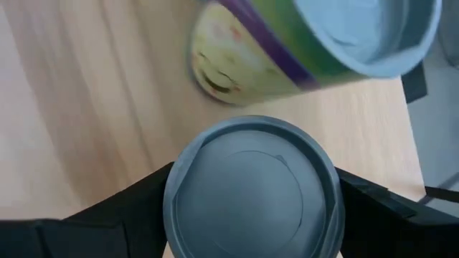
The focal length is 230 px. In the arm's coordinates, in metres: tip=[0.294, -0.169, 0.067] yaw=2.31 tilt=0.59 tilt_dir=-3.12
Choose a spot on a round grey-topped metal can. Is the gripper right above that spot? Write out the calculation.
Round grey-topped metal can: pixel (254, 206)
Spot straight below the gripper: (251, 169)
Gap right in the picture: about -0.012 m
Gap up in the picture: about -0.010 m
Picture right, in the arm's axes = (cos(yaw), sin(yaw)) = (cos(2.31), sin(2.31)) = (-0.674, 0.739)
Picture up, in the arm's axes = (-sin(yaw), cos(yaw)) = (-0.739, -0.674)
Move = gap right * picture right + gap up * picture up = -0.012 * (-0.674, 0.739) + (-0.010) * (-0.739, -0.674) = (0.015, -0.002) m
Goal = tip + move = (0.294, -0.169) + (0.015, -0.002) = (0.309, -0.171) m
Length of the move = sqrt(0.015^2 + (-0.002)^2) = 0.015 m
Lined up (within 0.02 m)? 0.015 < 0.02, so yes
